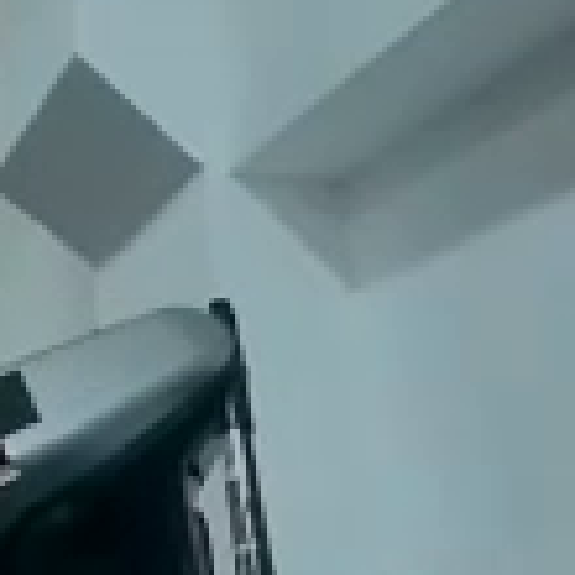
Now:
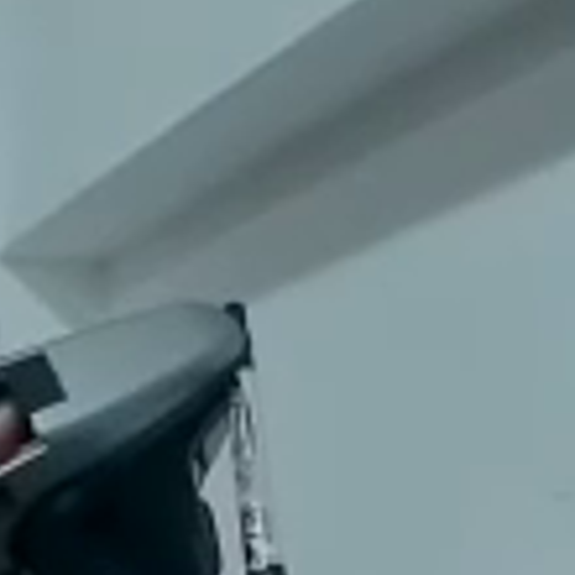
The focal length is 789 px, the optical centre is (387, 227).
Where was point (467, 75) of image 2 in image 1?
out of view
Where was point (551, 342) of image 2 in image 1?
out of view
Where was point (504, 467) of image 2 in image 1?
out of view
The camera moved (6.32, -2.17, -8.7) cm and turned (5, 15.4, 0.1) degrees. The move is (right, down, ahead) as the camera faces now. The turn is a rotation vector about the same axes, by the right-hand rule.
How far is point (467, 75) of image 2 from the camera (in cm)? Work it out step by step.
Match in image 1: out of view, so can't triangulate
Estimated depth: about 77.8 cm
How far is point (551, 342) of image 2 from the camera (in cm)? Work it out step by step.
Match in image 1: out of view, so can't triangulate
Estimated depth: about 69.5 cm
